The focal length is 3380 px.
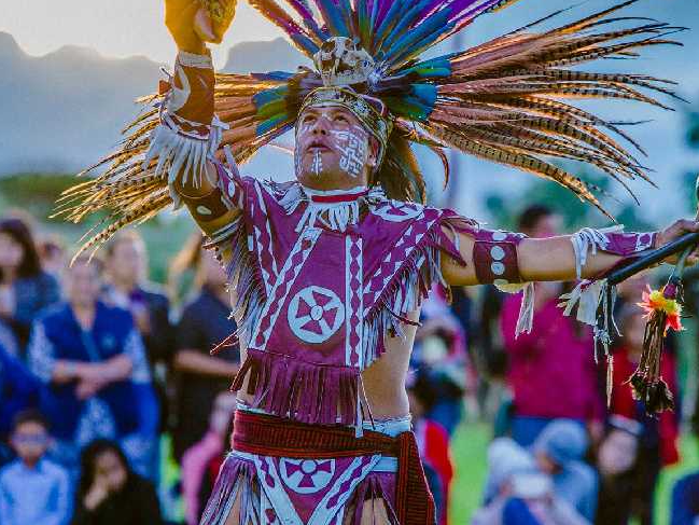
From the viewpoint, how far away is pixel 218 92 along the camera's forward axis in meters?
11.1

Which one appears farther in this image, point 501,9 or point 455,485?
point 455,485

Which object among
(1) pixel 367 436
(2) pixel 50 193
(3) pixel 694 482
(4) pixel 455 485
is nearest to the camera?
(1) pixel 367 436

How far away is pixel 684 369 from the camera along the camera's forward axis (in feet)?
89.7

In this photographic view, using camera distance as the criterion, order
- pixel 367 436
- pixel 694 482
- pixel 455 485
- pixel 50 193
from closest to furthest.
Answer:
pixel 367 436
pixel 694 482
pixel 455 485
pixel 50 193

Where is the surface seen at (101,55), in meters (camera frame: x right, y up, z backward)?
(-1.00, 0.83, -13.58)

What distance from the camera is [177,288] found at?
2354 cm

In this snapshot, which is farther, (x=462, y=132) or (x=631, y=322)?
(x=631, y=322)

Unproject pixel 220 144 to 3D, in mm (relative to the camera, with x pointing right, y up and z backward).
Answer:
(-380, 345, -9930)

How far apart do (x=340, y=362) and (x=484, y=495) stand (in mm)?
9694

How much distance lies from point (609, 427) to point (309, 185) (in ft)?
31.2

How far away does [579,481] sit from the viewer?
62.5 ft

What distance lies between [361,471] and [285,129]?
170 centimetres

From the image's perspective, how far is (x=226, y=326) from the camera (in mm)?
19650

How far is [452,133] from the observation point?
35.9ft

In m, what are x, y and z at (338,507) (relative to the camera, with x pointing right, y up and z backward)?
(-0.03, -0.69, -9.54)

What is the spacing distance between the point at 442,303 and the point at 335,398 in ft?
36.8

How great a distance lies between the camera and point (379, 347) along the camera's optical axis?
388 inches

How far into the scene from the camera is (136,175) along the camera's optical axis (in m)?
10.7

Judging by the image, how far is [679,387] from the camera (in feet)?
69.6

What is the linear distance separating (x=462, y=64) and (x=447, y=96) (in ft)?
0.38

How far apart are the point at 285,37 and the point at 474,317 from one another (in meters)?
10.6

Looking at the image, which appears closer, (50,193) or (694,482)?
(694,482)
